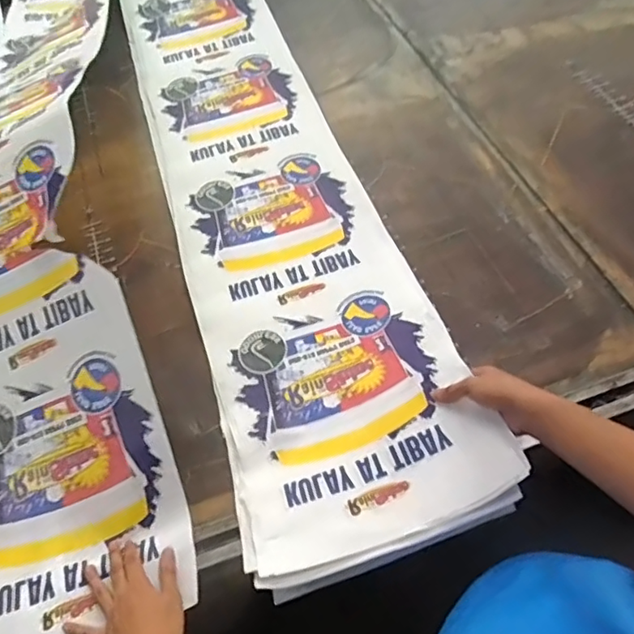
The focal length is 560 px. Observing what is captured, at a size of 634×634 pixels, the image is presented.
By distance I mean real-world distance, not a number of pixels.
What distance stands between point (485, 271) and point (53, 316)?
67.3 centimetres

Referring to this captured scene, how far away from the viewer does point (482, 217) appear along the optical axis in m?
0.998

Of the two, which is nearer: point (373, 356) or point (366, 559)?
point (366, 559)

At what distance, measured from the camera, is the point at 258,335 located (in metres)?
0.877

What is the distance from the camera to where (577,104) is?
3.799 feet

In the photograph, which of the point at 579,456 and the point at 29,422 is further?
the point at 29,422

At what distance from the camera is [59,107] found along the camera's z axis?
2.843 feet

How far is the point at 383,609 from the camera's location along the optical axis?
0.950 metres

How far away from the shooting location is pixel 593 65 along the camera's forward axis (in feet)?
4.257

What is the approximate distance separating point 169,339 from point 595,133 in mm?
867

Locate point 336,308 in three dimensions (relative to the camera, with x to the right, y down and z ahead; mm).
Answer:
(29, -13, 896)

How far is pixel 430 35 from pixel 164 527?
122.2 centimetres

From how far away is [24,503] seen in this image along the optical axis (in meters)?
0.735

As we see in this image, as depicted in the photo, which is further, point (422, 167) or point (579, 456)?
point (422, 167)

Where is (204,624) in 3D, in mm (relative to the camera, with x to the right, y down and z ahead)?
(-196, 537, 962)

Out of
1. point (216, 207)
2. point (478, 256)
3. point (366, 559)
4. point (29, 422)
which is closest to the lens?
point (366, 559)

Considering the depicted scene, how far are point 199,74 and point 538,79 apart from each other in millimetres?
770

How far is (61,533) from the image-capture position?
0.711 m

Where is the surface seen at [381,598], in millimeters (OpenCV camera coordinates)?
(108, 478, 952)

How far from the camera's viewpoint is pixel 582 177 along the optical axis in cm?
105.1

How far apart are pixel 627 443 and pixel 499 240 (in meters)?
0.481

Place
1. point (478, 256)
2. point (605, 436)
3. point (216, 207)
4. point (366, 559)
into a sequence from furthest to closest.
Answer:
1. point (216, 207)
2. point (478, 256)
3. point (366, 559)
4. point (605, 436)

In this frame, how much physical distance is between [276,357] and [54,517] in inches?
14.74
